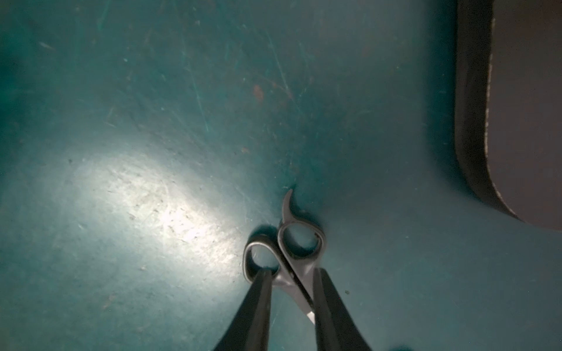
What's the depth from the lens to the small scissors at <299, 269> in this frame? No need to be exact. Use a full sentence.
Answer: From where the picture was taken, the small scissors at <299, 269> are about 12 cm away.
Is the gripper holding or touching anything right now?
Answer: Unclear; its fingertips are over the scissors
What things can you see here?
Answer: Scissors, gripper fingers, a dark round-cornered object, a teal surface
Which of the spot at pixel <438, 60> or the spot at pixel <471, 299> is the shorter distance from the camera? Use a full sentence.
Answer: Of the two, the spot at pixel <438, 60> and the spot at pixel <471, 299>, the one nearest the camera is the spot at pixel <438, 60>.
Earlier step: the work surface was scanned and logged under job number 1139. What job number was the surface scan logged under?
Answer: Job number 1139
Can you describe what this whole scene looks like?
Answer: A pair of grey-handled scissors lies on a scuffed teal surface, with two dark gripper fingers reaching in from the bottom edge. A bright patch of light reflects off the surface on the left. Part of a dark, round-cornered object shows at the upper right.
